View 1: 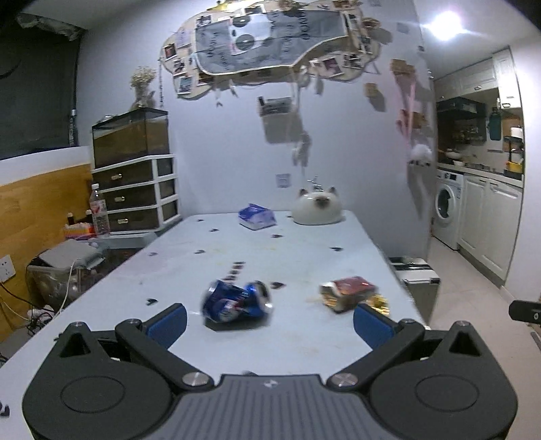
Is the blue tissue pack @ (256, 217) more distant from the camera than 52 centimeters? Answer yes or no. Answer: yes
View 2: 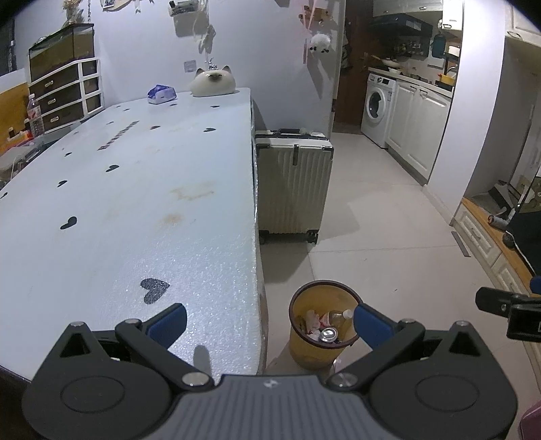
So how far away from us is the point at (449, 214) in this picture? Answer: about 152.0 centimeters
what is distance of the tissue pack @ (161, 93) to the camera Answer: about 76.2 centimeters
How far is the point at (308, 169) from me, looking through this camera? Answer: about 105.3 centimeters
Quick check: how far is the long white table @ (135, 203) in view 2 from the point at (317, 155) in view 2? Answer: about 87.5 centimeters
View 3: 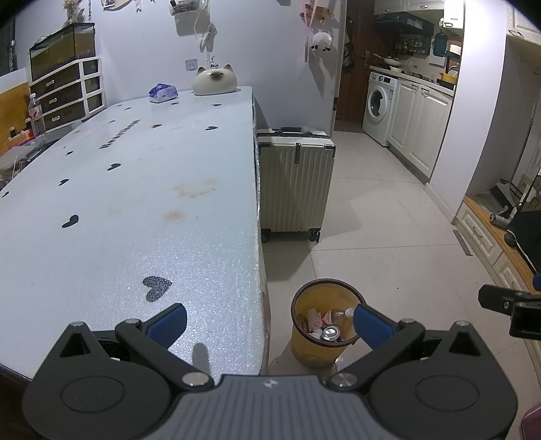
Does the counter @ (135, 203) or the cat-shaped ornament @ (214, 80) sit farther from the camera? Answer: the cat-shaped ornament
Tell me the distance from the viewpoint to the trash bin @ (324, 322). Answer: about 85.1 centimeters
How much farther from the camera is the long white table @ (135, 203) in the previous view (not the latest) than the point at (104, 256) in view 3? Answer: 7.1 centimeters
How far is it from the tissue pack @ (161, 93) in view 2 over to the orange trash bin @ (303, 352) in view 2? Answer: about 105.9 centimeters
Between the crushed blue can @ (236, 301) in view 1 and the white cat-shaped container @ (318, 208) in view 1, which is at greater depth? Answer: the white cat-shaped container
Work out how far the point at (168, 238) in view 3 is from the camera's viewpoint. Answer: about 23.6 centimeters
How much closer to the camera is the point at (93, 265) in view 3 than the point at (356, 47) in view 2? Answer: 207.8 centimeters
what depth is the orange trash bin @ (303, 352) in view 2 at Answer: about 77.3 centimeters
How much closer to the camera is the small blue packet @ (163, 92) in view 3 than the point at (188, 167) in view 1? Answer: 26.2 centimeters
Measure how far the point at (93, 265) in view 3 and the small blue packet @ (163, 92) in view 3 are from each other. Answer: about 85.3 centimeters
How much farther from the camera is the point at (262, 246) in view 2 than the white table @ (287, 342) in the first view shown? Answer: 96.9 centimeters
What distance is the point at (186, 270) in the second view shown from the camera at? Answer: about 20.9 centimeters
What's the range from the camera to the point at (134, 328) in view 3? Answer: about 8.7 centimeters
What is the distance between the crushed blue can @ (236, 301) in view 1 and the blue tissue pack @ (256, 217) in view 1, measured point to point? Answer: about 48.5 centimeters
